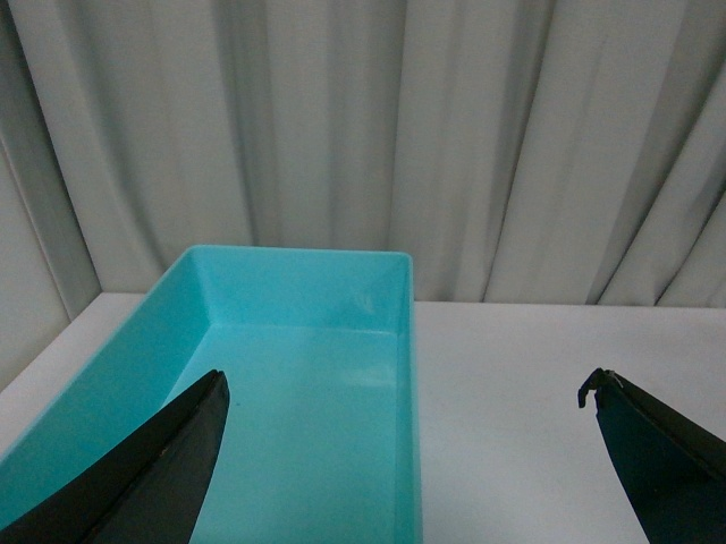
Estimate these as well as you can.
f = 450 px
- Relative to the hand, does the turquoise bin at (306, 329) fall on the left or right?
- left
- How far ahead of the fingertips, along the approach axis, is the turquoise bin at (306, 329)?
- ~35 cm
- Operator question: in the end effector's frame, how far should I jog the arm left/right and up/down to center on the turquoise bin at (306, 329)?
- 7 cm left, 24 cm down
